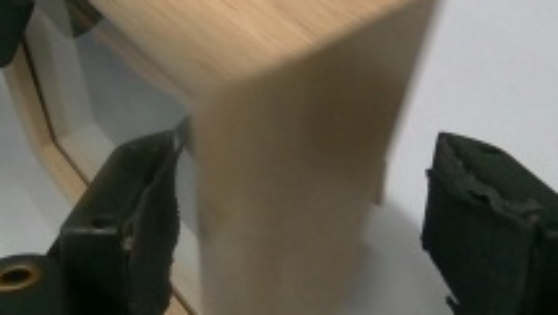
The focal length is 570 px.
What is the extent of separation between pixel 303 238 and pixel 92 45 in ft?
0.187

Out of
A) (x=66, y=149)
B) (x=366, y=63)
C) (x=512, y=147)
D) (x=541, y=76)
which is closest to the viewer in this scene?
(x=366, y=63)

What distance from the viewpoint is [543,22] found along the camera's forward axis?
0.841 feet

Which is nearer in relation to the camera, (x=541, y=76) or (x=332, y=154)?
(x=332, y=154)

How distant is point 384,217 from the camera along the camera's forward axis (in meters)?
0.190

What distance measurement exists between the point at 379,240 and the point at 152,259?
11.7cm

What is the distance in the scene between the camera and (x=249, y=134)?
0.219ft

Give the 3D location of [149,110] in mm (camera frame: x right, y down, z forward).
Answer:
(-22, -8, 93)

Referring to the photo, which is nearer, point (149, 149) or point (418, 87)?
point (149, 149)

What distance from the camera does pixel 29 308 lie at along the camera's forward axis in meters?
0.061

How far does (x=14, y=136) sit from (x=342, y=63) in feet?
0.576

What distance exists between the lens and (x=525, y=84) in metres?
0.231

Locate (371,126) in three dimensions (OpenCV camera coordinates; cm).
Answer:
(1.3, -0.5, 8.4)

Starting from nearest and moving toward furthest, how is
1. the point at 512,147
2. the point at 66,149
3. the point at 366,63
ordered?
the point at 366,63, the point at 66,149, the point at 512,147

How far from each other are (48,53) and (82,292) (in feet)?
0.322

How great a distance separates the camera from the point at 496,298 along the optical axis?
8.1 centimetres

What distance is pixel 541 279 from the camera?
2.89 inches

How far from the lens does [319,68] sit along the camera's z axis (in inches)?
2.60

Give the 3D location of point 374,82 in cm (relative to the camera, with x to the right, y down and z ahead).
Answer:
(1.3, -1.0, 7.7)

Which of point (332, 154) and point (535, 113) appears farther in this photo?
point (535, 113)

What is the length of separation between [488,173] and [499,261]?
1.4cm

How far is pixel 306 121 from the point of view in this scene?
0.070m

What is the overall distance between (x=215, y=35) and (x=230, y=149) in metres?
0.014
